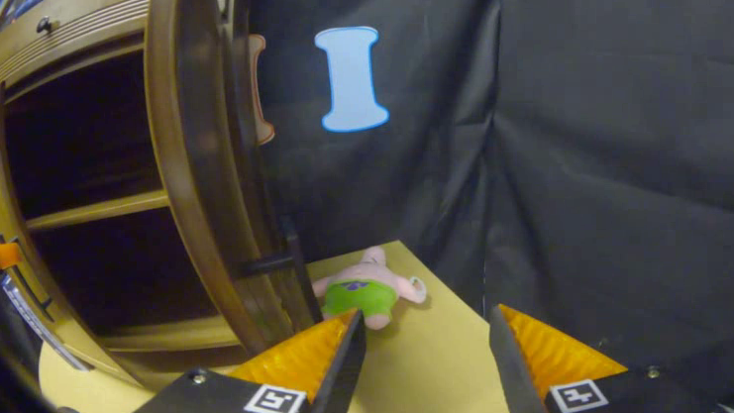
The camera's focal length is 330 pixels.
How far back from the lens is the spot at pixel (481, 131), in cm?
83.3 centimetres

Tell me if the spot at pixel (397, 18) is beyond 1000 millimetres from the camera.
no

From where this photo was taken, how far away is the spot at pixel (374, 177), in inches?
30.1 inches

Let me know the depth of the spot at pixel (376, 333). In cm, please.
53.0 centimetres

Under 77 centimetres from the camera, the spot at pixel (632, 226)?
yes

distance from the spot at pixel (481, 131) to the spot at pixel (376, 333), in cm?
66.4 centimetres

